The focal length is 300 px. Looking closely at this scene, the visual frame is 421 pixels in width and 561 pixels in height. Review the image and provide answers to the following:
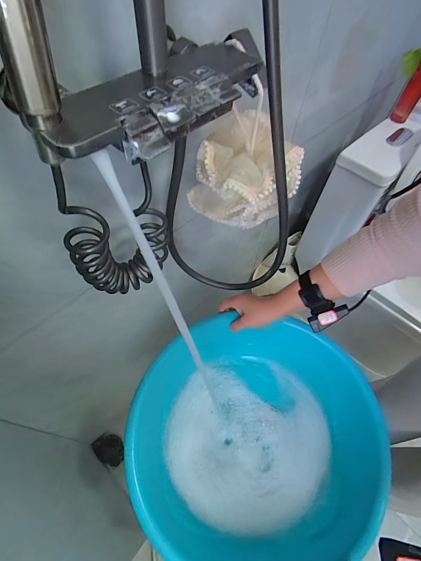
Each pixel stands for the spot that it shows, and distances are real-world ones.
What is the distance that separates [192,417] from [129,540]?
0.53m

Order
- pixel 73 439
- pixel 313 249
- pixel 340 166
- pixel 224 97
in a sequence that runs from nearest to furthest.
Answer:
1. pixel 224 97
2. pixel 340 166
3. pixel 73 439
4. pixel 313 249

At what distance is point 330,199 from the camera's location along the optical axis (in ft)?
2.88

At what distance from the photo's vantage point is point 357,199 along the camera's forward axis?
2.714 feet

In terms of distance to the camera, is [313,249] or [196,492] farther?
[313,249]

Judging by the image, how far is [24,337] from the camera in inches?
18.01

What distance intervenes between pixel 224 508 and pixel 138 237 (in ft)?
1.88

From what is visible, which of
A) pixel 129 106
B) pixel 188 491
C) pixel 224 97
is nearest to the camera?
pixel 129 106

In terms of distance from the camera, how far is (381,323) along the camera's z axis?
100.0 centimetres

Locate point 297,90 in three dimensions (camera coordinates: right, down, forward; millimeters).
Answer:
(184, -403, 636)

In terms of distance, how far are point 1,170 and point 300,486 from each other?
73.1 cm

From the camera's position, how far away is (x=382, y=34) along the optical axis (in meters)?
0.76

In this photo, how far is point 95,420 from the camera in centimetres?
94.7

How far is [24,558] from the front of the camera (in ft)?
1.12

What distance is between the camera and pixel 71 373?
638mm

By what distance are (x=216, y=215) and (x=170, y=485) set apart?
52.8cm

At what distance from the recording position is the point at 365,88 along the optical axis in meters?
0.86

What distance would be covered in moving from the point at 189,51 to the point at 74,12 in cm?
10.9

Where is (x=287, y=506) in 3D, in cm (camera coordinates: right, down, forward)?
(15.3, 44.5, 59.1)

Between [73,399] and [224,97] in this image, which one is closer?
[224,97]

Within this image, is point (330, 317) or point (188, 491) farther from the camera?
point (188, 491)

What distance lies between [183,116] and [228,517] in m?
0.68

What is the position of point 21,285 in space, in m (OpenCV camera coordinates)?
(-0.247, 0.006, 0.392)
